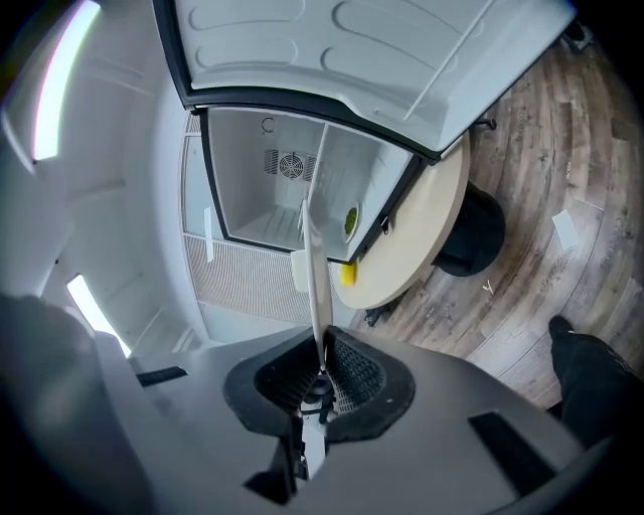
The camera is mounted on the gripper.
What's farther from the viewpoint: the point at (297, 199) or the point at (288, 263)?
Answer: The point at (288, 263)
Next: depth of the point at (244, 179) minus depth of the point at (229, 347). Answer in feet.
Answer: About 1.2 ft
Give me the range from the camera to the point at (298, 314). Answer in feet.
Answer: About 7.1 ft
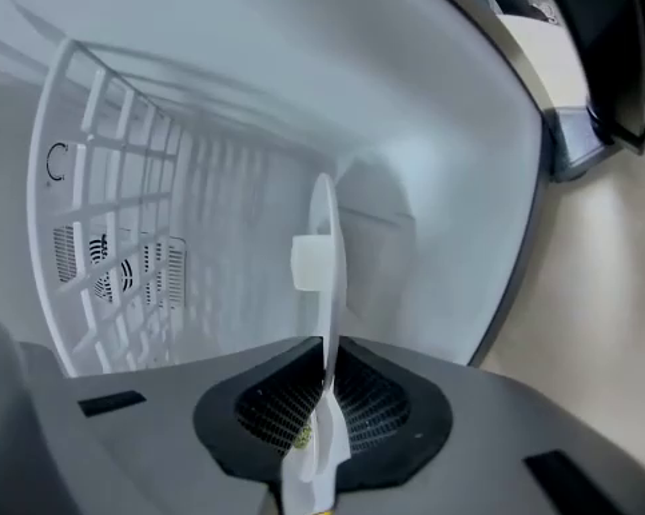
What's farther from the viewpoint: the point at (265, 284) or the point at (273, 82)?
Answer: The point at (265, 284)
Next: depth of the point at (287, 195) minus depth of the point at (421, 326). Answer in feet.
Answer: About 0.4 ft
Give me the range from the camera to the point at (371, 330). Answer in feet.
Answer: About 0.4 ft
